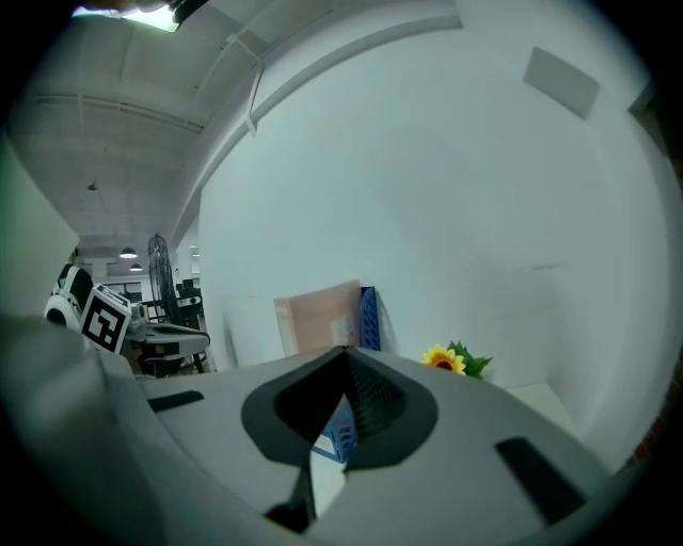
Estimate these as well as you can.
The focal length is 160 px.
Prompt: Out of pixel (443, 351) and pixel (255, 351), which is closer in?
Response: The closer one is pixel (443, 351).

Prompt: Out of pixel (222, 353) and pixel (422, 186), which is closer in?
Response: The closer one is pixel (422, 186).

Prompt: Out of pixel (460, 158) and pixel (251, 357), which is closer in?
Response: The closer one is pixel (460, 158).

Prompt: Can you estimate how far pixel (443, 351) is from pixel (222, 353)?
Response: Just about 145.5cm.

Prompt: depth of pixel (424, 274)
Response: The camera is 35.5cm from pixel (424, 274).

